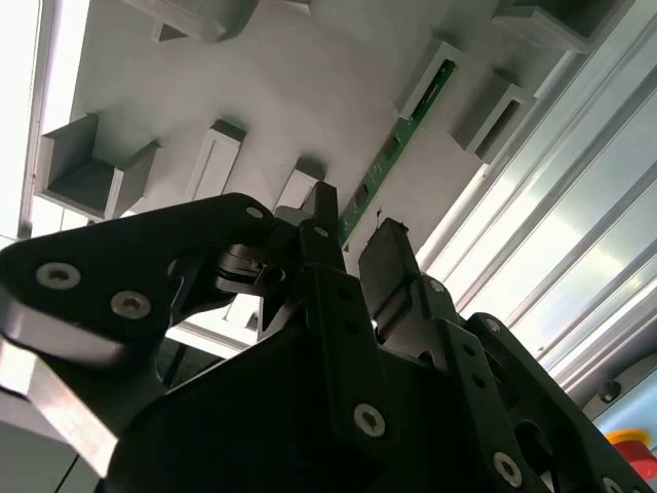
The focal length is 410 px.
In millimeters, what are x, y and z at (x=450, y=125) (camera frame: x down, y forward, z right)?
(-60, 207, 63)

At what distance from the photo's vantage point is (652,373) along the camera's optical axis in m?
0.26

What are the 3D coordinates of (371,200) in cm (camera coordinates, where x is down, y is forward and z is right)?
(-2.4, 22.2, 2.4)

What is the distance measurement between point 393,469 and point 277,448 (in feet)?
0.06

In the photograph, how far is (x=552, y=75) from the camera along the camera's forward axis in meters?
0.20

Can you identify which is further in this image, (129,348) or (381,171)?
(381,171)

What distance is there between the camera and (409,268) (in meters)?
0.13

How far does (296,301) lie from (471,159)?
0.16 meters

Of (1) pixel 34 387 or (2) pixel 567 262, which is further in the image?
(2) pixel 567 262

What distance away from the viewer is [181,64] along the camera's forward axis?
19.6cm

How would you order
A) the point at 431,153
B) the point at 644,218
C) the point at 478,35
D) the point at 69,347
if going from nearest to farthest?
the point at 69,347 → the point at 478,35 → the point at 431,153 → the point at 644,218

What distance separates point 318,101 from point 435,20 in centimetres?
6.5

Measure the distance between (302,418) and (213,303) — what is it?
0.04 meters

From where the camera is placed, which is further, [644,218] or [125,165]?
[644,218]

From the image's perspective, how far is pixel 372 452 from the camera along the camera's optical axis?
58 millimetres

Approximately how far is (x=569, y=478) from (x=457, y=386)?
0.03 meters

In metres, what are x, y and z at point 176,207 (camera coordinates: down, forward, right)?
(-0.009, 0.096, -0.036)

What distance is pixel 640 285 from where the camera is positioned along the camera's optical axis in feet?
0.87

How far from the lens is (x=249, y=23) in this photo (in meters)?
0.19

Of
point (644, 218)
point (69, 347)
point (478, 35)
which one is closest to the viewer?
point (69, 347)

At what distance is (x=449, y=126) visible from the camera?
0.21 metres

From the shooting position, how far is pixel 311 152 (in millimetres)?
216

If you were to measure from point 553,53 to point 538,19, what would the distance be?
0.05 meters
